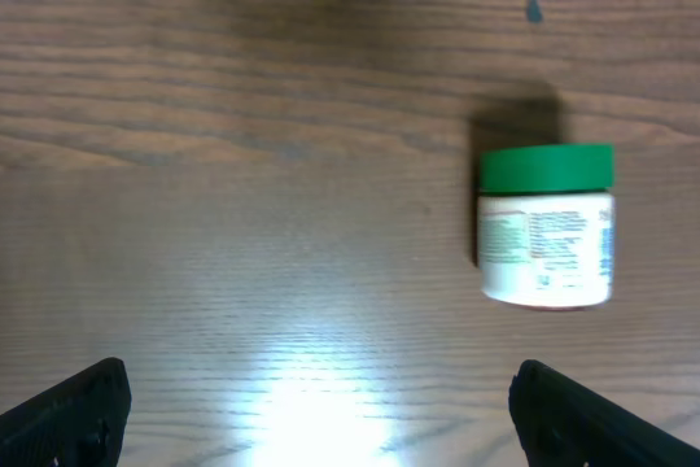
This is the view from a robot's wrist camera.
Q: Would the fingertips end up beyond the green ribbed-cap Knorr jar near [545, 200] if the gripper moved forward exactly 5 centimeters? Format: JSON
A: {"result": false}
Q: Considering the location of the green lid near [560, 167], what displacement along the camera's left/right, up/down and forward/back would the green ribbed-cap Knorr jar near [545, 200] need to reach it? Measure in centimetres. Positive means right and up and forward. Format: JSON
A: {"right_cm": 0.7, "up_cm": 1.5, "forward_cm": -0.2}
